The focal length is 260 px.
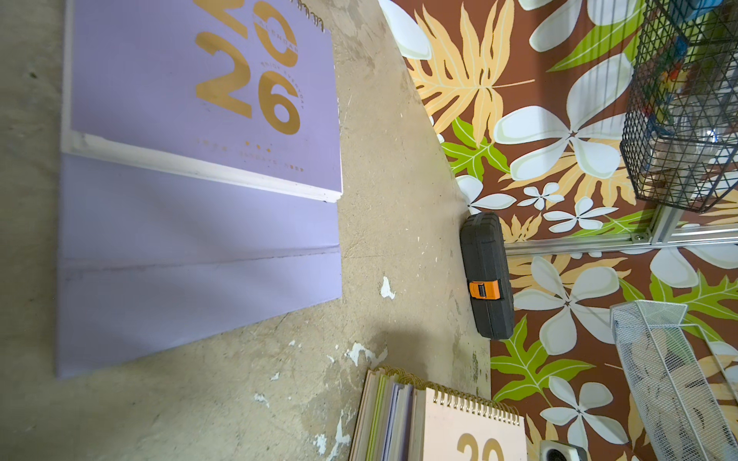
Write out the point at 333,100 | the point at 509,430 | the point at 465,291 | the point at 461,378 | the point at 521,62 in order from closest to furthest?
the point at 333,100
the point at 509,430
the point at 521,62
the point at 461,378
the point at 465,291

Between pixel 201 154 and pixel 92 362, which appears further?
pixel 201 154

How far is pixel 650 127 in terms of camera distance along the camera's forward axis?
317 mm

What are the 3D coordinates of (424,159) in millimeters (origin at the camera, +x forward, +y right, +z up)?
(422, 93, 109)

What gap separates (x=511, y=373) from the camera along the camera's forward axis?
67.0 cm

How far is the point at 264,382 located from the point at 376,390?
4.13 inches

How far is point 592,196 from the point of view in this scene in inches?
23.23

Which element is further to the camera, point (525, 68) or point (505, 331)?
point (505, 331)

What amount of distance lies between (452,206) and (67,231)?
1.729ft

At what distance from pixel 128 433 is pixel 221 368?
1.47 inches

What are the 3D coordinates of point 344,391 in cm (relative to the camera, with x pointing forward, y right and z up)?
(20.6, -1.9, -12.0)

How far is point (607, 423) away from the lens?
0.54 metres

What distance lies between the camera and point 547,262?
75.8cm

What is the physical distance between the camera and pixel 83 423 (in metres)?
0.09

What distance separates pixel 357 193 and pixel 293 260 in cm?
10.3

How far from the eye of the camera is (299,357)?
17.3cm

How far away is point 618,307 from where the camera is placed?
0.52 meters

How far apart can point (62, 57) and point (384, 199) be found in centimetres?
24.2

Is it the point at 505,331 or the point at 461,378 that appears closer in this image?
the point at 461,378

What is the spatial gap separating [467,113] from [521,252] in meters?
0.50

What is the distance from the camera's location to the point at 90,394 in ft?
0.31

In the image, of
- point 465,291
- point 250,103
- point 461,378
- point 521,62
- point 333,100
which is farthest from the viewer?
point 465,291

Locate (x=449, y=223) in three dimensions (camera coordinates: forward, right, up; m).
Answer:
(0.493, 0.155, 0.012)
